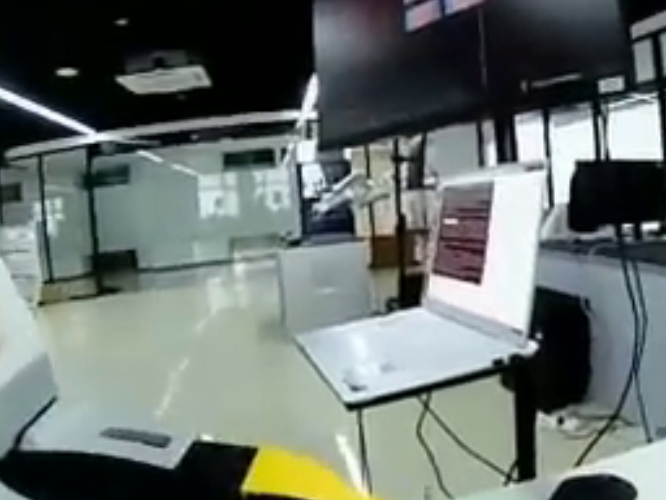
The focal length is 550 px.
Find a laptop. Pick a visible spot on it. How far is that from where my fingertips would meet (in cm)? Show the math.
Where the fingertips would meet: at (462, 496), depth ≈ 12.8 cm
Laptop: at (469, 329), depth ≈ 82.7 cm
Ahead = object depth - fingertip depth = 82.7 - 12.8 = 69.9 cm
Right of the fingertips ≈ 6.9 cm
Down from the fingertips ≈ 3.2 cm
Straight-line distance = √(ahead² + right² + down²) = √(69.9² + 6.9² + 3.2²) = 70.3 cm
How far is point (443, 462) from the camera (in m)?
2.29
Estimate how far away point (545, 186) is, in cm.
69.1
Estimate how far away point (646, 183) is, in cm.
280.3
